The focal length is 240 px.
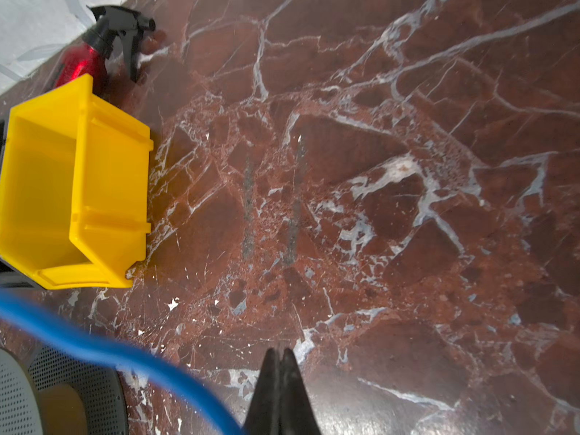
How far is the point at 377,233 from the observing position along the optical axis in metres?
0.191

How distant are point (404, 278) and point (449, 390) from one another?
6.9cm

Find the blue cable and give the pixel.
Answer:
(50, 327)

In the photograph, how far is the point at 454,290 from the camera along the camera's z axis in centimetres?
17.1

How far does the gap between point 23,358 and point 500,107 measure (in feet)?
1.861

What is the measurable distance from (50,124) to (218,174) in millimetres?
200

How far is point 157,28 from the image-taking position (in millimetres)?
303

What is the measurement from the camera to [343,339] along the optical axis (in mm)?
187

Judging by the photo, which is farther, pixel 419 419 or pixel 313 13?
pixel 313 13

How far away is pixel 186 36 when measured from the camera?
0.285m

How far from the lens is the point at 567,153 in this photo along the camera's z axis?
0.538ft

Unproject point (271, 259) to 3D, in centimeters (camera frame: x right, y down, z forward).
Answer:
(-1.7, 3.5, 21.4)

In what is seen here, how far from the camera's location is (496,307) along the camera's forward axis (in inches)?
6.43

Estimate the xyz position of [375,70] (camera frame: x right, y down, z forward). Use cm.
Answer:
(7.0, -11.4, 20.9)

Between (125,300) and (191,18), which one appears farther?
(191,18)

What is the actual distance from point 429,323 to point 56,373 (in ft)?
1.301

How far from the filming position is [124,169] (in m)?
0.236
